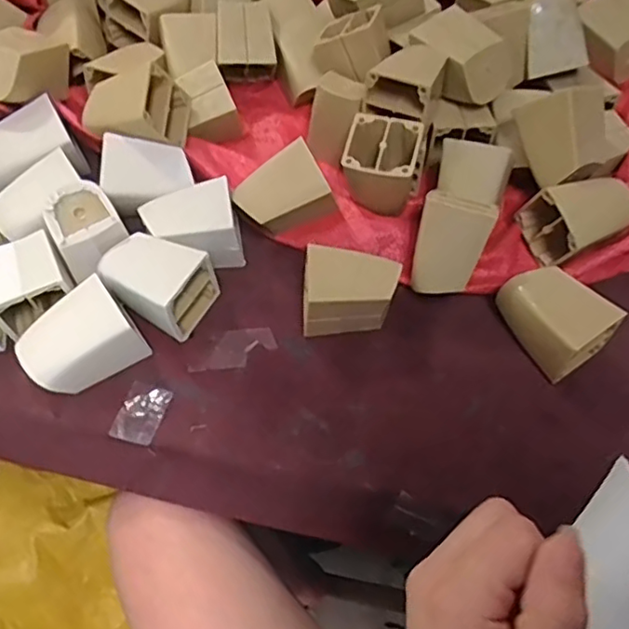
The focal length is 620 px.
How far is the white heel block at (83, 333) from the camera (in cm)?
46.9
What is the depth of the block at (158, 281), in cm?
49.5
